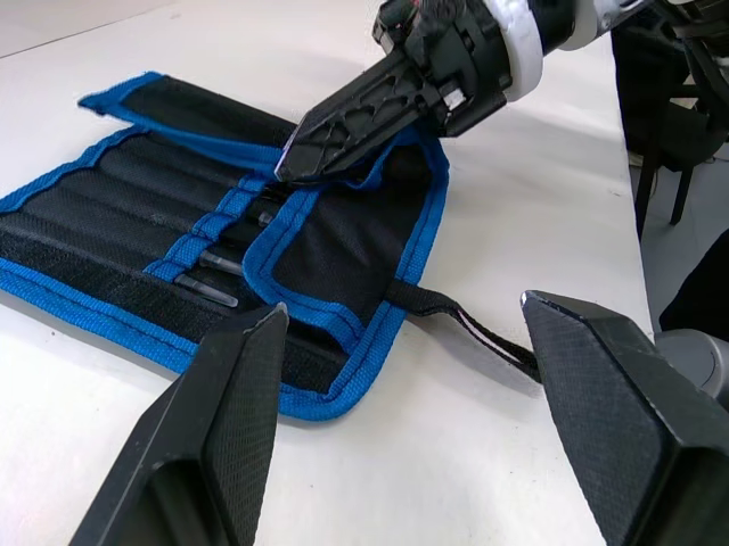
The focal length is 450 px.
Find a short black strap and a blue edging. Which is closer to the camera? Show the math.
Short black strap: pixel (422, 302), depth ~ 17.5 cm
Blue edging: pixel (84, 312), depth ~ 15.5 cm
Compare the depths: 15.5 < 17.5
Closer: blue edging
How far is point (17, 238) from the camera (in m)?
0.176
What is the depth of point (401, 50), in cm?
19.8
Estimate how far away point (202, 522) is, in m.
0.061
